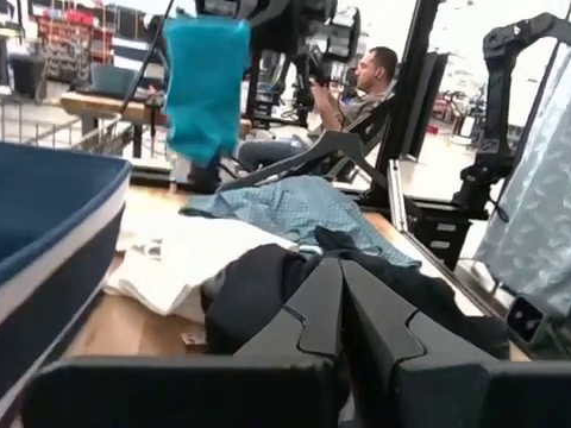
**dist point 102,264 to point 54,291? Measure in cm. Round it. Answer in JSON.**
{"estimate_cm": 12}

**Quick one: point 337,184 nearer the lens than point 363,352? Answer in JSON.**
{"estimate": false}

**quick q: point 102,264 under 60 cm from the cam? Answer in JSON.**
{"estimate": true}

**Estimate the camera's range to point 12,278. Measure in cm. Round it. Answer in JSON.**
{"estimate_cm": 22}

